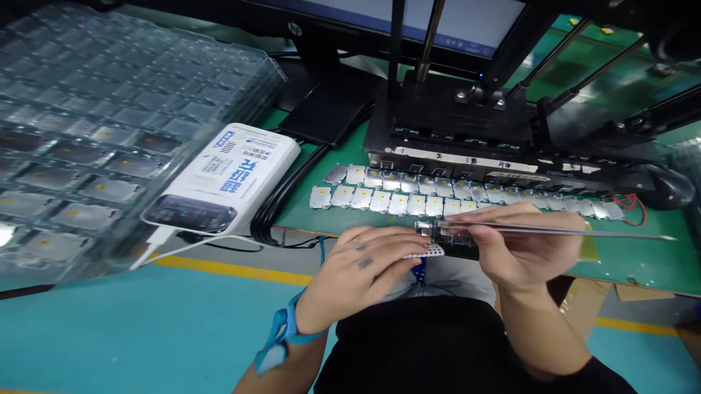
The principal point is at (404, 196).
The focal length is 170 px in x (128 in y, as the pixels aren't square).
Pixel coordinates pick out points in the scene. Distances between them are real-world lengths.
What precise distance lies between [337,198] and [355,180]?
0.122ft

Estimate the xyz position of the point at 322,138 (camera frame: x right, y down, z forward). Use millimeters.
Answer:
(-101, -94, 210)

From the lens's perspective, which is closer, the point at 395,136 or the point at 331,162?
the point at 395,136

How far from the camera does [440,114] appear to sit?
16.9 centimetres

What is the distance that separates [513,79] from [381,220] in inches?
10.47

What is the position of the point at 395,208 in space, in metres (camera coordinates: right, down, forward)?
(-0.011, 0.020, 0.205)

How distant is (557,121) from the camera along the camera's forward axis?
19.6 cm

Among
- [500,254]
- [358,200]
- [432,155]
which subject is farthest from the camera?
[358,200]

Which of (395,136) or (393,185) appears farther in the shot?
(393,185)

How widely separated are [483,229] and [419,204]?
0.10 m

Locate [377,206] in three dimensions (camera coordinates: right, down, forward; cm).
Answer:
(-3.2, 1.8, 20.3)

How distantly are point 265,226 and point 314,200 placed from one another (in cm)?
6.0

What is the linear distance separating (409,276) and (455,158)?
0.40 meters

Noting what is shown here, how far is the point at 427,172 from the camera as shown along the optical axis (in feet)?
0.74

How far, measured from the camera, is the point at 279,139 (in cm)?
18.2

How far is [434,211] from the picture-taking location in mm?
210

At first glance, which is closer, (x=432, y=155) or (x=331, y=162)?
(x=432, y=155)

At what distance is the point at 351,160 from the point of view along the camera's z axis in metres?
0.22

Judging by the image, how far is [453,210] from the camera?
8.45 inches

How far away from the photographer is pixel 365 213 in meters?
0.20

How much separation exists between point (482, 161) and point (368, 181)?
13.5cm

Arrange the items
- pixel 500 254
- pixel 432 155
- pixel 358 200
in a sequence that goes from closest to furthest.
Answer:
pixel 500 254, pixel 432 155, pixel 358 200

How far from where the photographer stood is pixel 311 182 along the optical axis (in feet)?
0.68
